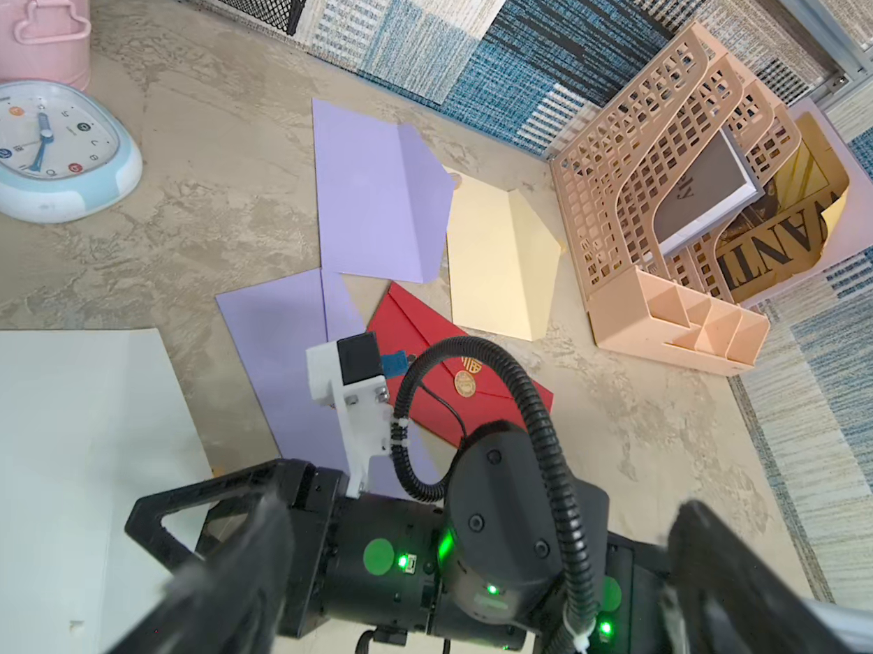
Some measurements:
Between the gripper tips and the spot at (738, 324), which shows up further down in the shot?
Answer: The gripper tips.
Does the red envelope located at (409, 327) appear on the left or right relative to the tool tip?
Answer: left
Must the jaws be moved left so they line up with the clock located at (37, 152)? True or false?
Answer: True.
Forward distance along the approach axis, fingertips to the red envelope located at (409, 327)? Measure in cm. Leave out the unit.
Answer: 31.9
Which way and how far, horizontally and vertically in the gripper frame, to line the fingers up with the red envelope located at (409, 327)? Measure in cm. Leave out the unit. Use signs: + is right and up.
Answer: -7.7, -17.6
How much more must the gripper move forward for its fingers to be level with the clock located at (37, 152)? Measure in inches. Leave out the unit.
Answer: 9.9
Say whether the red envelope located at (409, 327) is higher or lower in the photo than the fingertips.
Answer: Higher.
